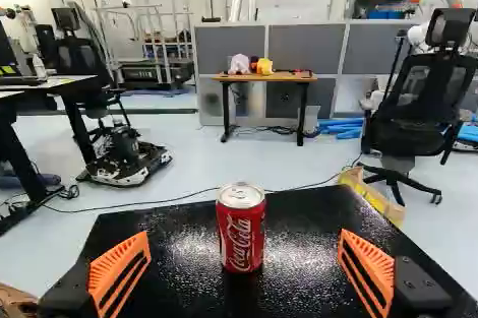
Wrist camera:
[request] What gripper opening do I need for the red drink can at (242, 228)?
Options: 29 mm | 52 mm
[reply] 52 mm
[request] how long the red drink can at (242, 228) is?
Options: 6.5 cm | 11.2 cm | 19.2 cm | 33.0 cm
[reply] 11.2 cm
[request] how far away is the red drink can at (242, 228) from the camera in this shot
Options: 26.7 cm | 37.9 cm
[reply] 26.7 cm
